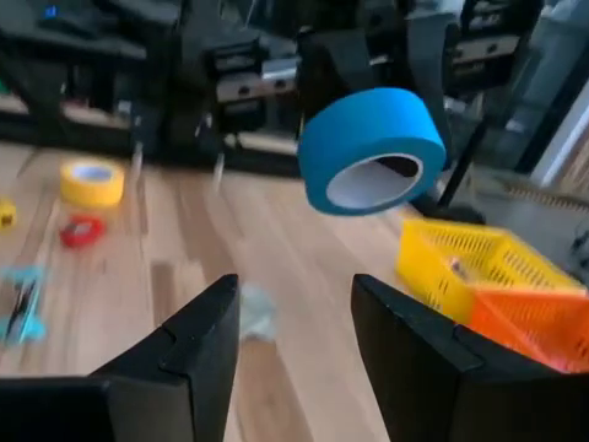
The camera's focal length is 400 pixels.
Query: Give the 3D distance separating the roll at (373, 146) and the spot at (307, 311). (in millimetres) Tell me briefly.
Result: Estimated: 221 mm.
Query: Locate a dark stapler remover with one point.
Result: I can't find the dark stapler remover in this picture.
Query: How far away from the viewer does the spot at (450, 49) sit, in millimetres? Tell me briefly.
Result: I'd say 214 mm.
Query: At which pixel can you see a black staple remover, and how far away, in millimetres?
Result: There isn't a black staple remover in this view.
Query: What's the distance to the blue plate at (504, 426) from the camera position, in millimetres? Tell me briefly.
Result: I can't spot any blue plate.
